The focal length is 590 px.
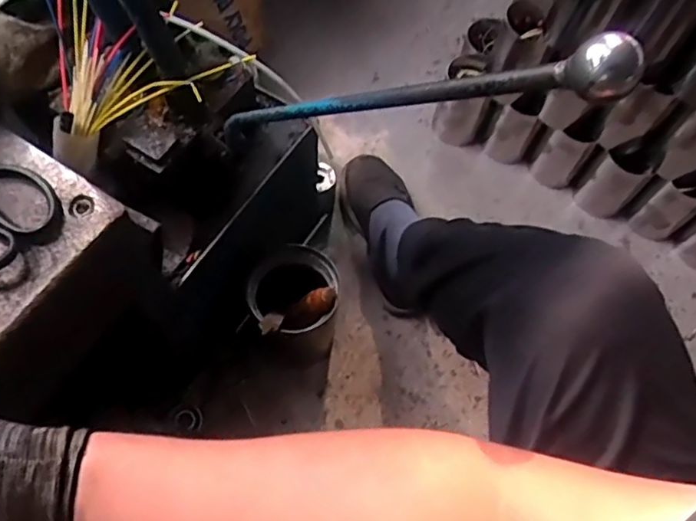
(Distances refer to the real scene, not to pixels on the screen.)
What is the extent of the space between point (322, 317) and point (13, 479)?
478mm

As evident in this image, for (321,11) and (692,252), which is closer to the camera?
(692,252)

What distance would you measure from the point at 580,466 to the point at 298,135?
0.534 meters

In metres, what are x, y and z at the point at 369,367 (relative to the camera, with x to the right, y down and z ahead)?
(0.031, 0.158, 0.880)

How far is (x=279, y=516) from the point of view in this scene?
307 mm

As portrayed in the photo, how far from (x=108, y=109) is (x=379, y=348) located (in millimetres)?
505

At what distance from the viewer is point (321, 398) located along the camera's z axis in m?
0.854

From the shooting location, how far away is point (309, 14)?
1220 mm

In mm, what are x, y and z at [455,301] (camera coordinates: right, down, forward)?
(107, 41, 596)

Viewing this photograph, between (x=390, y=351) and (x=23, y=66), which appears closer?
(x=23, y=66)

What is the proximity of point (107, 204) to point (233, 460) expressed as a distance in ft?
0.834

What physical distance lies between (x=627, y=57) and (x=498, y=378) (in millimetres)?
305

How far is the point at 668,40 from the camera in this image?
80.7cm

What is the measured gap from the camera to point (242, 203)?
0.679 m

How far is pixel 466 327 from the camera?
0.600 meters

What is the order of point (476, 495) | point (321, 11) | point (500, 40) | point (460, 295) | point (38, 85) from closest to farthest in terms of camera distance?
point (476, 495), point (460, 295), point (38, 85), point (500, 40), point (321, 11)

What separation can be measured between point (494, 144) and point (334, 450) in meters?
0.829

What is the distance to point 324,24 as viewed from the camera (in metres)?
1.216

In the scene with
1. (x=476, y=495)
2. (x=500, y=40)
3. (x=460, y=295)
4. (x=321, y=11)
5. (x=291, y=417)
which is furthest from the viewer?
(x=321, y=11)

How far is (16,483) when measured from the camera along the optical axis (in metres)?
0.305

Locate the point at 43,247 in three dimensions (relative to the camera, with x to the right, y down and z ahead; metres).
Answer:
(-0.235, -0.010, 0.451)

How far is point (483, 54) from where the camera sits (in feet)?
3.305

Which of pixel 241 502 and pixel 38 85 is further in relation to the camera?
pixel 38 85
